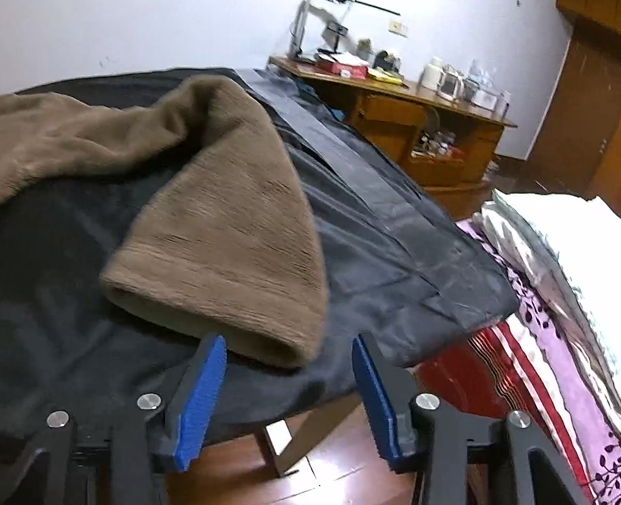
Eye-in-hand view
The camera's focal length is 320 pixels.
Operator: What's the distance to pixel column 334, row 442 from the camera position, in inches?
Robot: Approximately 31.7 inches.
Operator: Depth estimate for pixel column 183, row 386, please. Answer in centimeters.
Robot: Approximately 7.5 centimeters.
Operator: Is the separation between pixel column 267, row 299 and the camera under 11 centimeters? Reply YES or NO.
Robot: NO.
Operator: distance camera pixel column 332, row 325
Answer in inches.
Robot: Approximately 7.0 inches.
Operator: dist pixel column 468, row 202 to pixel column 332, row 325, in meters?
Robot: Approximately 2.280 meters.
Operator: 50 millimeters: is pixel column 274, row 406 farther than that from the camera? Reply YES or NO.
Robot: YES.
